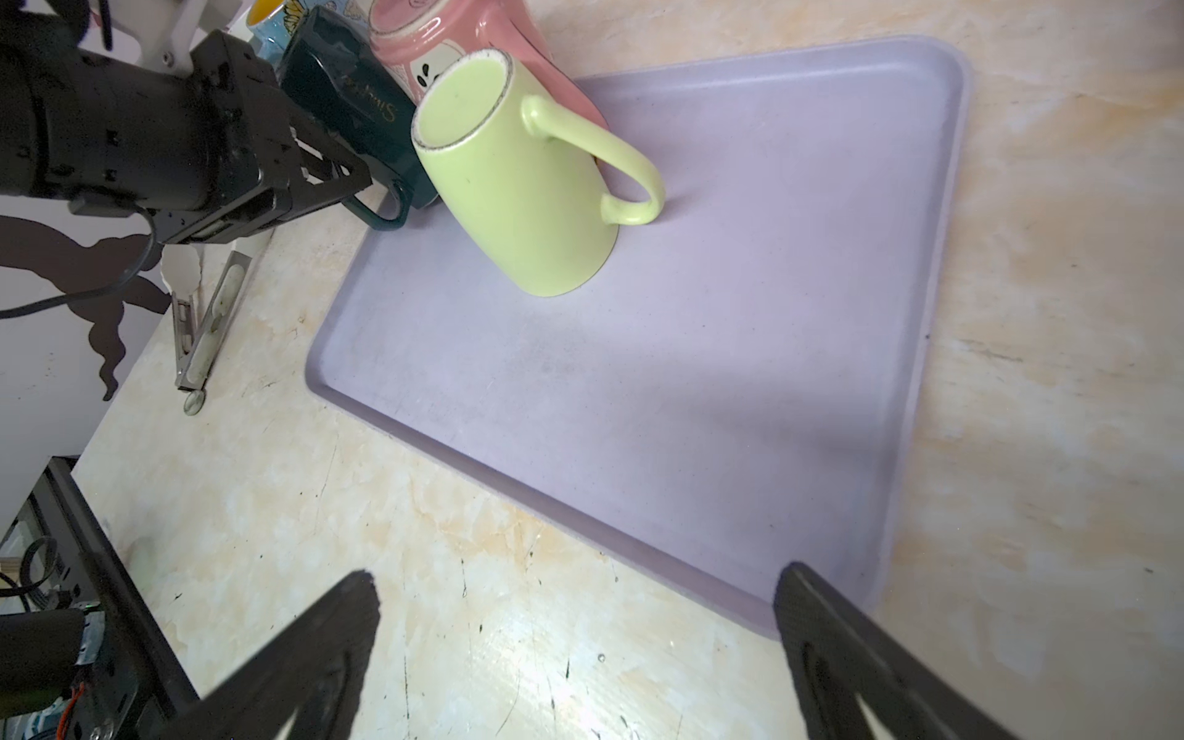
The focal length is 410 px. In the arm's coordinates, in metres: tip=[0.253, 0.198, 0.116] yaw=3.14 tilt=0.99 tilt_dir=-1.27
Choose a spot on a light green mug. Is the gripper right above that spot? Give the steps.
Light green mug: pixel (513, 180)
Going straight down, the gripper lands at: (675, 586)
Offset right in the picture ≈ -0.043 m
Offset up in the picture ≈ 0.161 m
Picture right, in the arm's axes = (cos(yaw), sin(yaw)) = (cos(3.14), sin(3.14)) = (-1.000, 0.002)
Picture up, in the arm's axes = (-sin(yaw), cos(yaw)) = (-0.002, -1.000)
Move = offset right · picture right + offset up · picture up = -0.043 · (-1.000, 0.002) + 0.161 · (-0.002, -1.000) = (0.043, -0.161) m
Goal = tip + move = (0.253, 0.198) + (0.043, -0.161) = (0.296, 0.037) m
Distance to move = √(0.043² + (-0.161)²) = 0.167 m
Lined up (within 0.02 m)? 0.167 ≥ 0.02, so no
